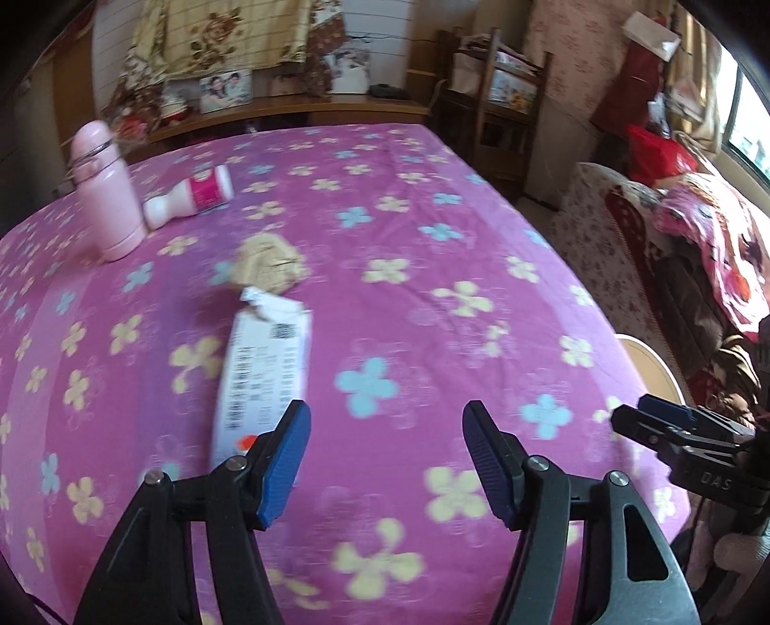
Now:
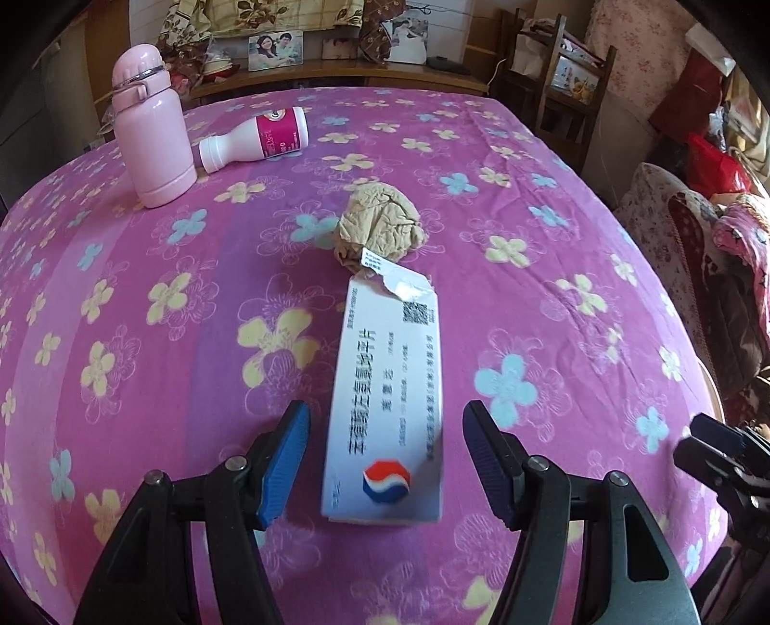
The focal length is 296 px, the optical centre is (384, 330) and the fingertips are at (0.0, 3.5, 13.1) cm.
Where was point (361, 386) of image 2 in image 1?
[238, 385]
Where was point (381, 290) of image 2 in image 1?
[258, 317]
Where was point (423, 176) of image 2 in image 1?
[323, 214]
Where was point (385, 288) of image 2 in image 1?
[260, 315]
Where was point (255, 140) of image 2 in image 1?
[189, 198]
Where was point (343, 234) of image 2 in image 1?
[232, 278]
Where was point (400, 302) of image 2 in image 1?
[271, 324]
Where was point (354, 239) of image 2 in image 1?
[240, 281]
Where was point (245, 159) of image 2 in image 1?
[183, 215]
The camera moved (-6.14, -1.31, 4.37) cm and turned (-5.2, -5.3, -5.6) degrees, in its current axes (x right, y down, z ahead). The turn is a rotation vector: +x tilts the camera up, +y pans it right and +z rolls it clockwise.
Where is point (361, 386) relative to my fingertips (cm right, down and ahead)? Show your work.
Match in image 1: (238, 385)
Lens distortion: too large to triangulate
Depth by eye ≈ 11.8 cm
Right of the camera = (x - centre x) * depth / focal length = (361 - 384) * 11.8 / 296 = -0.9 cm
Down from the camera = (y - centre y) * depth / focal length = (386 - 330) * 11.8 / 296 = 2.2 cm
From the fingertips = (right, down, depth) - fingertips = (-0.9, 2.2, 11.8) - (0.0, 3.5, 13.1) = (-0.9, -1.3, -1.3) cm
If I closed now, would that point be between the fingertips? maybe
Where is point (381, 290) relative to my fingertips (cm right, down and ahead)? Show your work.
Match in image 1: (258, 317)
Lens distortion: too large to triangulate
Depth by eye ≈ 14.3 cm
Right of the camera = (x - centre x) * depth / focal length = (381 - 384) * 14.3 / 296 = -0.1 cm
Down from the camera = (y - centre y) * depth / focal length = (290 - 330) * 14.3 / 296 = -1.9 cm
From the fingertips = (right, down, depth) - fingertips = (-0.1, -1.9, 14.3) - (0.0, 3.5, 13.1) = (-0.1, -5.4, 1.2) cm
If I closed now, would that point be between the fingertips? no
